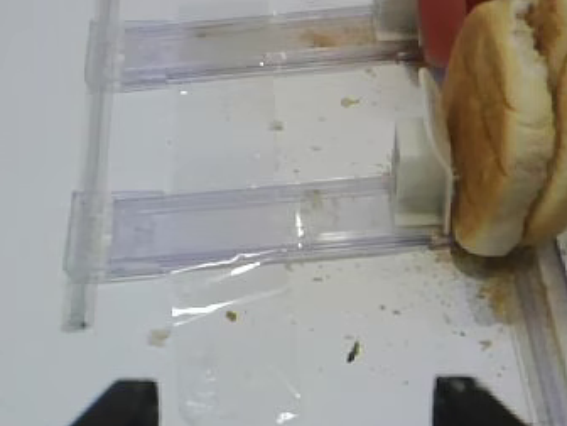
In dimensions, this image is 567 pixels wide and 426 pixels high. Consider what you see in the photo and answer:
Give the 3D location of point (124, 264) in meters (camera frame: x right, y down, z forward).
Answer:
(-0.063, 0.020, 0.326)

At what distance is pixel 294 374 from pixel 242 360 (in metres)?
0.02

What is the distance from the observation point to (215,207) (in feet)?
1.11

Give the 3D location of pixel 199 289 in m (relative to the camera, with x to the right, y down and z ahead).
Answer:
(-0.032, 0.030, 0.317)

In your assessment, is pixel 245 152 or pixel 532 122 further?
pixel 245 152

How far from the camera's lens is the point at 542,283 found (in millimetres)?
308

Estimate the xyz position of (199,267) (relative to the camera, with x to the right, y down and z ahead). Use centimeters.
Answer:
(-3.3, 2.2, 32.3)

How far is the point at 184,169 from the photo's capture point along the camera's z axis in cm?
35.2

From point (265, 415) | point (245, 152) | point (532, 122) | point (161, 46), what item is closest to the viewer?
point (532, 122)

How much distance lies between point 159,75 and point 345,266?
5.26 inches

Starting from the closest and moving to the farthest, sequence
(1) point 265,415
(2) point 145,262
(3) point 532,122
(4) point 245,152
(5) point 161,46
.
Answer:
(3) point 532,122
(1) point 265,415
(2) point 145,262
(4) point 245,152
(5) point 161,46

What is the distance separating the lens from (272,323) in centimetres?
30.7

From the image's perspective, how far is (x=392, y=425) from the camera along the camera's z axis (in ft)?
0.92

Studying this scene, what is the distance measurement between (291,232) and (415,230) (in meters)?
0.05

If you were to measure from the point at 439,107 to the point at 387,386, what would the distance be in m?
0.10

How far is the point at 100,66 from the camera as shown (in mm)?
390

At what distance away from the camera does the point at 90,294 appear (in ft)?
1.05

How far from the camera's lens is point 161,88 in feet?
1.25

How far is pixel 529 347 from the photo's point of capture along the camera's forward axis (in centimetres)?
29.4

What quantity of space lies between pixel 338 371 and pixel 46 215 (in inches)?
5.46

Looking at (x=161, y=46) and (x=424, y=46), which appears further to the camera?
(x=161, y=46)

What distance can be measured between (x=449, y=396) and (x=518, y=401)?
0.19m

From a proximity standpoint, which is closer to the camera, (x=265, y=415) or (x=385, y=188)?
(x=265, y=415)
